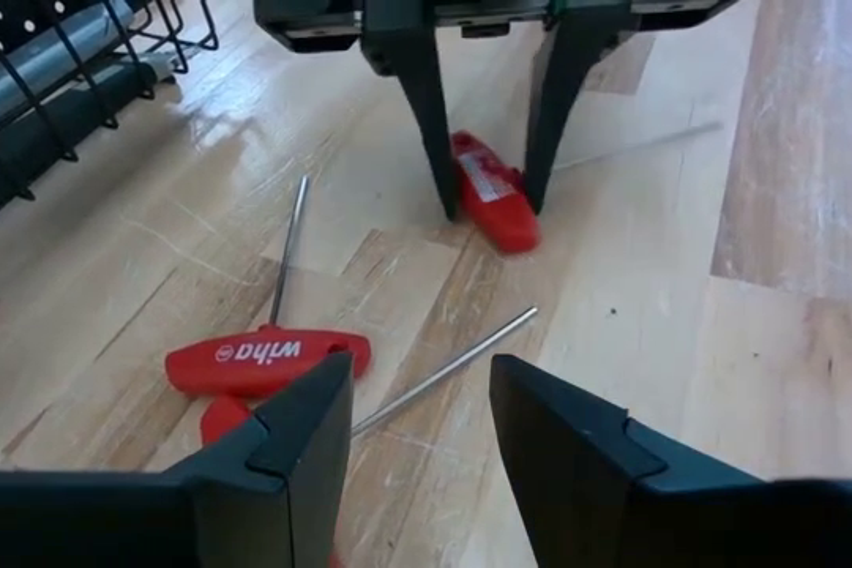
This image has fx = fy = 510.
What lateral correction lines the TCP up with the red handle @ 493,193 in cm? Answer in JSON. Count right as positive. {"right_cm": 3.9}
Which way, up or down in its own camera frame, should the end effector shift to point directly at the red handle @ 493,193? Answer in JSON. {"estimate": "up"}
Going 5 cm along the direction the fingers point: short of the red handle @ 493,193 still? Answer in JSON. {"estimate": true}
